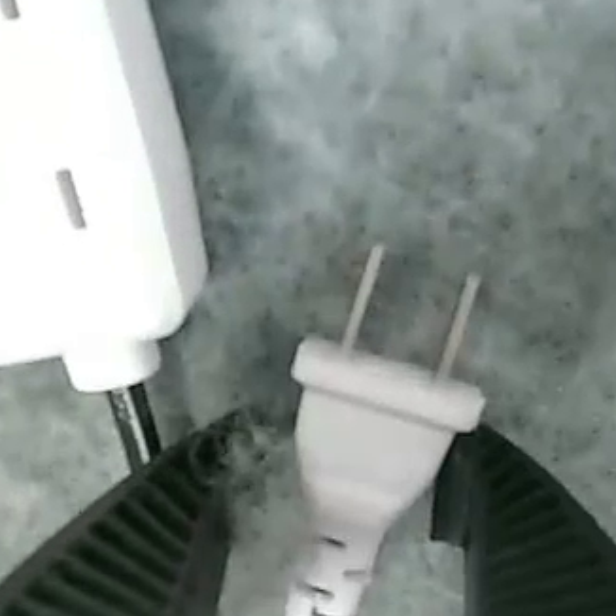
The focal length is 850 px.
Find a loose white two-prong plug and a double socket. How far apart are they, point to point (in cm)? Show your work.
Loose white two-prong plug: pixel (371, 416), depth ≈ 11.2 cm
Double socket: pixel (4, 114), depth ≈ 8.8 cm
Difference in the image plane ≈ 5.2 cm
Depth difference = 11.2 − 8.8 = 2.4 cm
Distance = √(difference in the image plane² + depth difference²) = √(5.2² + 2.4²) = 5.7 cm
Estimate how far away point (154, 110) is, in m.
0.10
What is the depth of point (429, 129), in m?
0.11
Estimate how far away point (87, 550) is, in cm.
9.4
